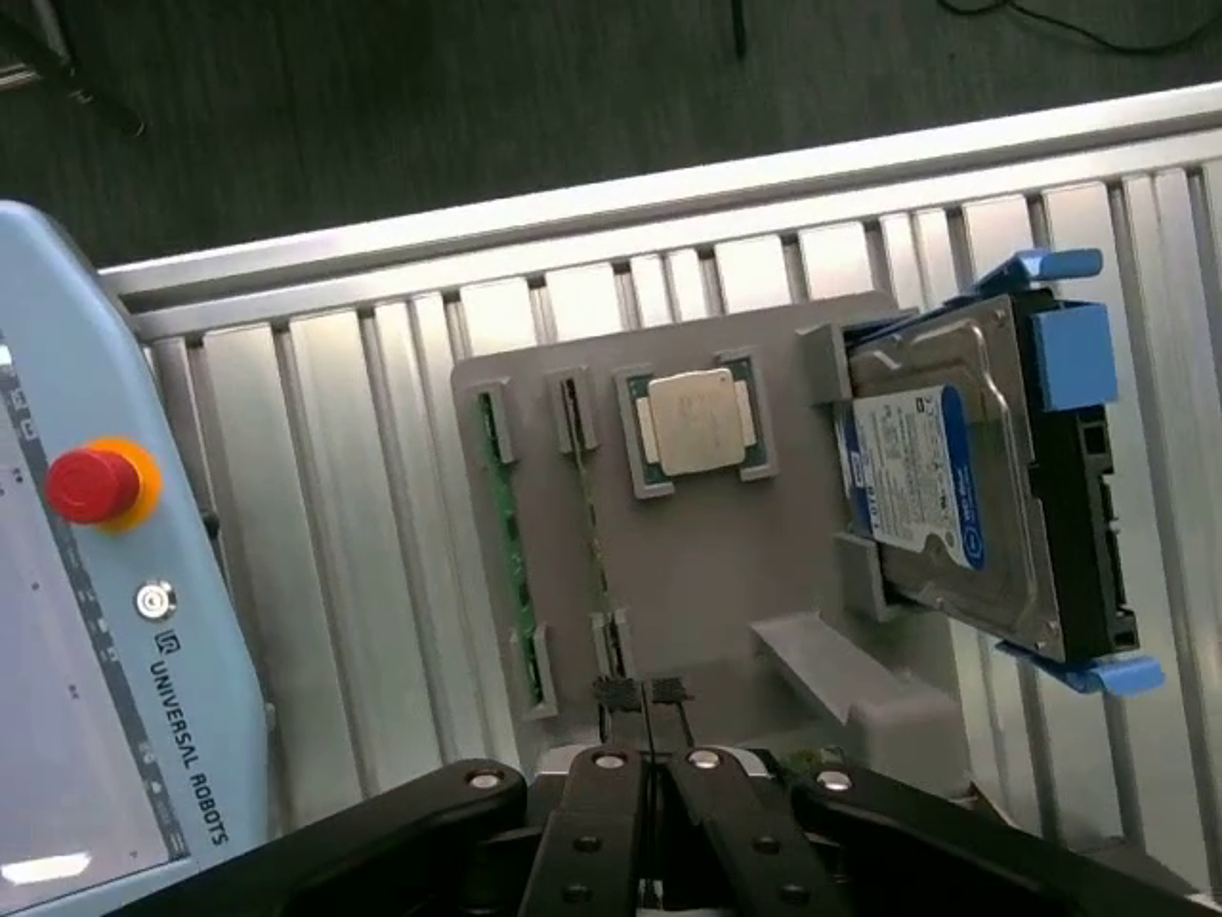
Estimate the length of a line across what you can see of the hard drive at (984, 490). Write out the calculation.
True span ≈ 10.1 cm
Edge pixels: (969, 304), (996, 635)
Span in pixels = √((996 − 969)² + (635 − 304)²) = 332 px
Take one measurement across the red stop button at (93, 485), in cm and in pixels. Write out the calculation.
True span ≈ 2.8 cm
Edge pixels: (93, 447), (93, 522)
Span in pixels = 522 − 447 = 75 px
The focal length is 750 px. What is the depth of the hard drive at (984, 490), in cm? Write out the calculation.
Distance = focal length × true span ÷ span in pixels = 750 × 10.1 ÷ 332 = 22.8 cm
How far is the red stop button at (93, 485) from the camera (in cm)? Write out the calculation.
Distance = focal length × true span ÷ span in pixels = 750 × 2.8 ÷ 75 = 28.0 cm
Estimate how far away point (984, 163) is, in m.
0.358
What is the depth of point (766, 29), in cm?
120.6
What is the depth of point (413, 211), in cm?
117.6
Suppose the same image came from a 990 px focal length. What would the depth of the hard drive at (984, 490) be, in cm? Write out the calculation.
Distance = focal length × true span ÷ span in pixels = 990 × 10.1 ÷ 332 = 30.1 cm
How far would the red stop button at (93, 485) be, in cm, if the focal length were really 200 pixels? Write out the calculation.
Distance = focal length × true span ÷ span in pixels = 200 × 2.8 ÷ 75 = 7.5 cm
